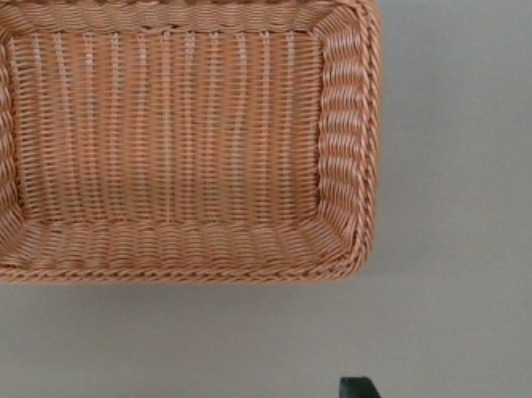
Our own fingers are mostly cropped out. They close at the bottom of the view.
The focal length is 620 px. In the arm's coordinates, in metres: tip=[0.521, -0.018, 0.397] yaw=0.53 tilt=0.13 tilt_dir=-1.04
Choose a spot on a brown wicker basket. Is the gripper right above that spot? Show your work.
Brown wicker basket: pixel (152, 131)
Where the gripper would land: (185, 133)
Error right in the image ≈ -0.029 m
Error up in the image ≈ 0.002 m
Image right, in the arm's axes = (cos(yaw), sin(yaw)) = (cos(0.53), sin(0.53)) = (0.863, 0.506)
Image up, in the arm's axes = (-sin(yaw), cos(yaw)) = (-0.506, 0.863)
Move = error right × image right + error up × image up = -0.029 × (0.863, 0.506) + 0.002 × (-0.506, 0.863) = (-0.026, -0.013) m
Goal = tip + move = (0.521, -0.018) + (-0.026, -0.013) = (0.495, -0.031) m
Distance to move = √((-0.026)² + (-0.013)²) = 0.029 m
Lined up (within 0.02 m)? 0.029 ≥ 0.02, so no
